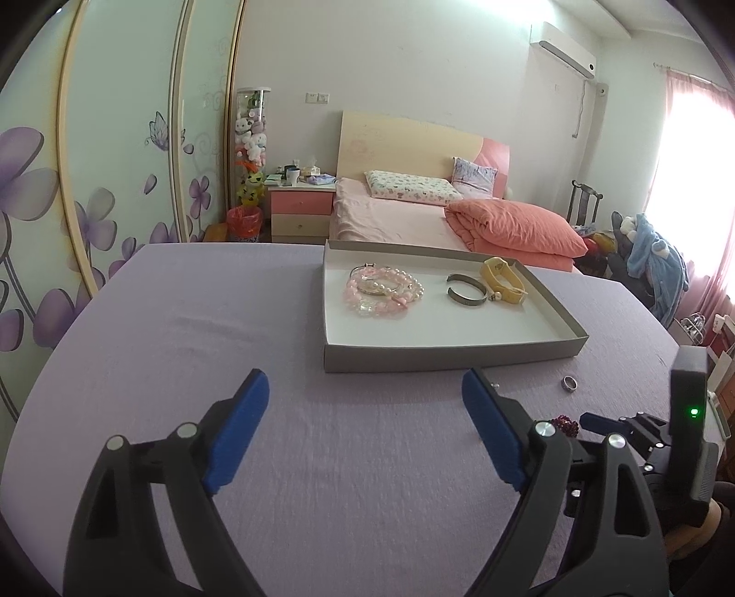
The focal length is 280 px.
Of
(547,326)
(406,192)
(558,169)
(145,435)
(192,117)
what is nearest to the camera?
(145,435)

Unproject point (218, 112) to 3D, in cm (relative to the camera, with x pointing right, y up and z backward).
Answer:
(-103.5, 131.2, -144.9)

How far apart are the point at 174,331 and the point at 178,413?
10.6 centimetres

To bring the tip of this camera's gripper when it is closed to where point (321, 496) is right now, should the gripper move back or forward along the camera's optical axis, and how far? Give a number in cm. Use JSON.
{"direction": "forward", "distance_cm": 2.3}

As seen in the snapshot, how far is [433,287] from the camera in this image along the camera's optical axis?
15.01 inches

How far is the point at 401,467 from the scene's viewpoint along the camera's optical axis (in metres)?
0.178

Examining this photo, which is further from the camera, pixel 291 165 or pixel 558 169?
pixel 558 169

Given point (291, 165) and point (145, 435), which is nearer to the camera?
point (145, 435)

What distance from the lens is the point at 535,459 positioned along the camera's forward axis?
2.38 inches

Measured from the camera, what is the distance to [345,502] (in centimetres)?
15.2

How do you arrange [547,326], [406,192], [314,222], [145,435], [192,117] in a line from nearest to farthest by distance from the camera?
[145,435] < [547,326] < [192,117] < [406,192] < [314,222]

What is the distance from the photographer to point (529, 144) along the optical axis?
81.23 inches

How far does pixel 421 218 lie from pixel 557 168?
2.021m

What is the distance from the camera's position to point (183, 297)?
29.5 centimetres

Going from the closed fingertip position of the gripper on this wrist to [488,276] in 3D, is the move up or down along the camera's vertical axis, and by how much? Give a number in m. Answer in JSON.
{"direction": "up", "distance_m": 0.070}

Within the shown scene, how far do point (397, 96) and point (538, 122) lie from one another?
1.420 metres

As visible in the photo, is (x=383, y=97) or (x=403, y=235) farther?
(x=383, y=97)

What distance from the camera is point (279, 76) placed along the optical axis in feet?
5.056

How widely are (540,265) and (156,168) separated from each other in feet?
6.368

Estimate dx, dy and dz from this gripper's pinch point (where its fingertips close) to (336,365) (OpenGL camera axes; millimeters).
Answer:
(-26, -22, -106)

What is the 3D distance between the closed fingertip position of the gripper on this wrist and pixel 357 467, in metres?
0.096

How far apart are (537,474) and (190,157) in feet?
5.879

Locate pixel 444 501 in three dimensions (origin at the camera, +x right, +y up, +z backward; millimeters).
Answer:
(55, -142, -156)

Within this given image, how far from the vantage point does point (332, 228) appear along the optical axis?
169.7 cm

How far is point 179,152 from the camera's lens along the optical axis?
106.5cm

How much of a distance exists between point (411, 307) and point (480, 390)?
0.804 ft

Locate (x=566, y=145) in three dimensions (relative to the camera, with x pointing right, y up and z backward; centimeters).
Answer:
(210.1, 162.0, -206.6)
